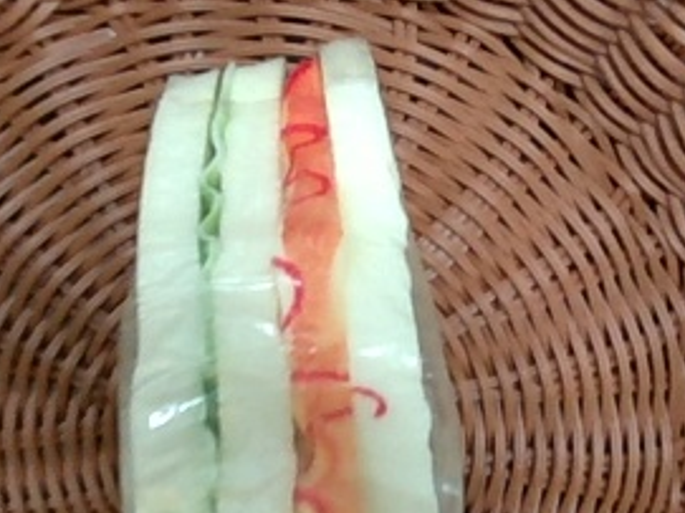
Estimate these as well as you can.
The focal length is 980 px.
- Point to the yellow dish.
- no yellow dish in this image
- How far into the scene is the sandwich located at (284, 466), counting from the camera?
- 15.0 cm
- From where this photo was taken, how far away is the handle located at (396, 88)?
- can't see any handle
- How far away does pixel (633, 440) sit from the point where this was shot?
- 24.0 cm
- Where in the image do you see the basket, and how far from the camera (in cm)?
- (663, 216), 23.7 cm
